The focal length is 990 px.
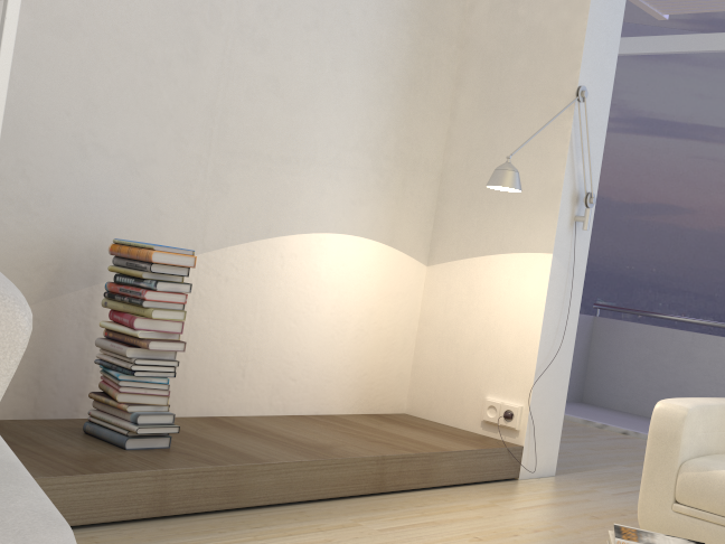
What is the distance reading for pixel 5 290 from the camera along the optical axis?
3.18 feet

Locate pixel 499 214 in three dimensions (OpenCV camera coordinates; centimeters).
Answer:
(68, -29, 502)

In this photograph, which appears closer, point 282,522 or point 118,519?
point 118,519

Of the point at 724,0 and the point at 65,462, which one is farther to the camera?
the point at 724,0

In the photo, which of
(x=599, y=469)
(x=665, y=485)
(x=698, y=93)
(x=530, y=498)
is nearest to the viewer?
(x=665, y=485)

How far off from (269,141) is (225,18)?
0.56 meters

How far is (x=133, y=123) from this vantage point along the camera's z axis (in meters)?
3.71

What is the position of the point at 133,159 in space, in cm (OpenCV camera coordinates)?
(-87, -43, 373)

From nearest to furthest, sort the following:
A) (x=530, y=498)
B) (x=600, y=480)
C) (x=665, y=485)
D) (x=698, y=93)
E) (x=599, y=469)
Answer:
(x=665, y=485)
(x=530, y=498)
(x=600, y=480)
(x=599, y=469)
(x=698, y=93)

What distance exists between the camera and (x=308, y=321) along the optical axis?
460 cm

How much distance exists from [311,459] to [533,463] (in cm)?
162

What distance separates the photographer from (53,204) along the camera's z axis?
348 cm

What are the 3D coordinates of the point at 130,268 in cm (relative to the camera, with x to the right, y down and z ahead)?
(-81, -1, 340)

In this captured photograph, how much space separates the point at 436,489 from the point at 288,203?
1395 millimetres

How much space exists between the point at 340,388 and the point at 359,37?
1.68m

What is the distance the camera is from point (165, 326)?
338cm

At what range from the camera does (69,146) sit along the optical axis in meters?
3.50

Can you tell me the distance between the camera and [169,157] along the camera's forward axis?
3859mm

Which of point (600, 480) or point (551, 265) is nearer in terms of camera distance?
point (551, 265)

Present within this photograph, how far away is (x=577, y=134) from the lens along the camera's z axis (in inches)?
191

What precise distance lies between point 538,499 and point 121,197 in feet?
7.33

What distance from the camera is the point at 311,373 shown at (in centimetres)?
466

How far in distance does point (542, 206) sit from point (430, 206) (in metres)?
0.62
